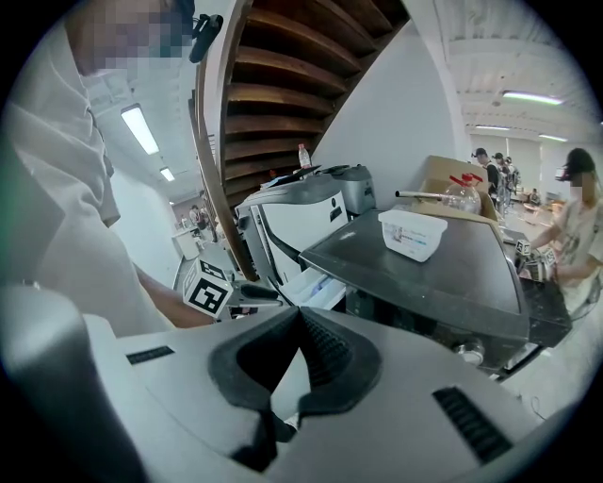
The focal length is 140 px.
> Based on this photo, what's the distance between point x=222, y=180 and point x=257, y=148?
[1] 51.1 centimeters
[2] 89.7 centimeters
[1]
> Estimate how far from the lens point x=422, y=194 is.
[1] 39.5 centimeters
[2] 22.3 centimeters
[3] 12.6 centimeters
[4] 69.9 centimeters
[4]
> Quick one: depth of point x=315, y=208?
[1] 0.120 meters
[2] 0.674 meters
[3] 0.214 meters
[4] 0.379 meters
[2]
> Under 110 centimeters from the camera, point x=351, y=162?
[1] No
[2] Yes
[1]
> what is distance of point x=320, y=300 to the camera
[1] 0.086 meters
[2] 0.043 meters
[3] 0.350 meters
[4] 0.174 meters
[3]
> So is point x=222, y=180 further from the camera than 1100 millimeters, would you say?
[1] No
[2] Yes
[2]
